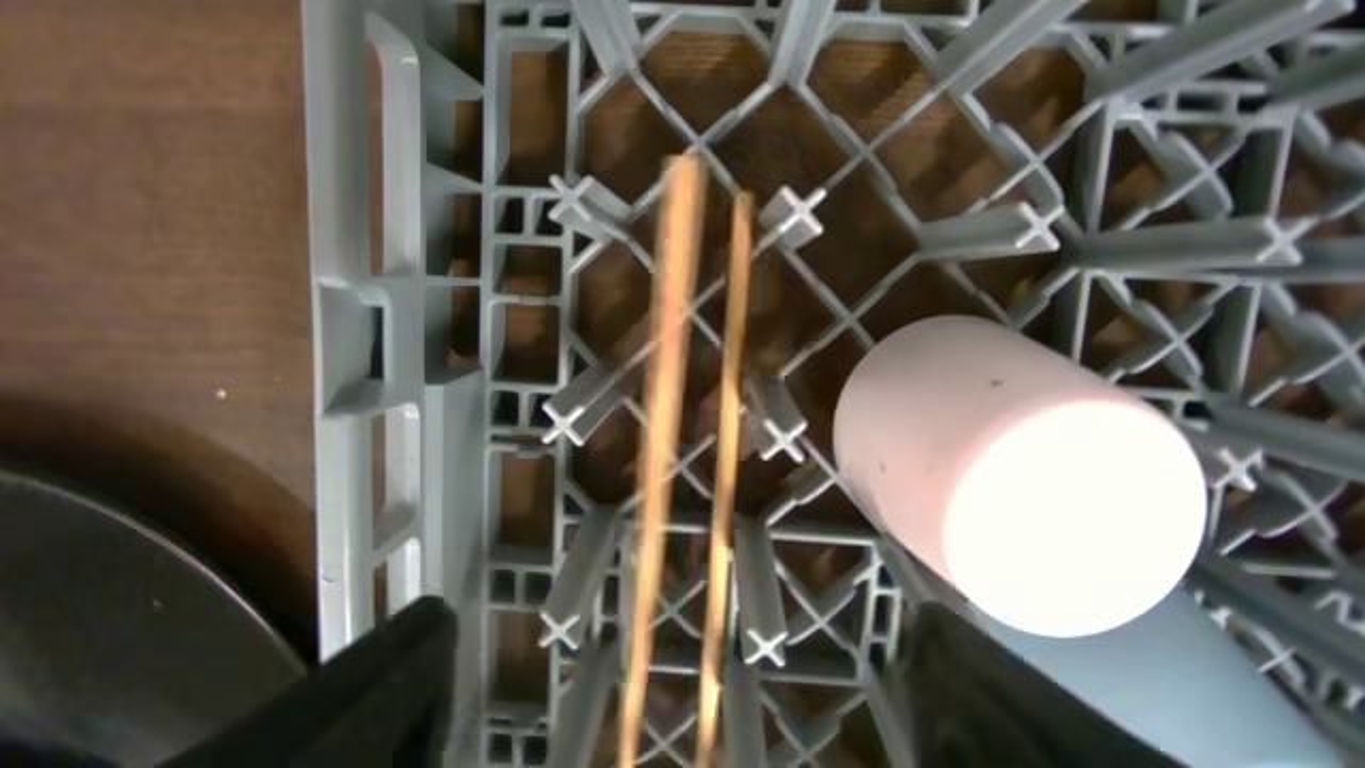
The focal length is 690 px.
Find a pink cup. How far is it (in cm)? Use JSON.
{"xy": [1020, 470], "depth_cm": 14.7}
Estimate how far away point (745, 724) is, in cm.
22.2
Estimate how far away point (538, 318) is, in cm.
24.9
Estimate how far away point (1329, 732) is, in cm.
24.5
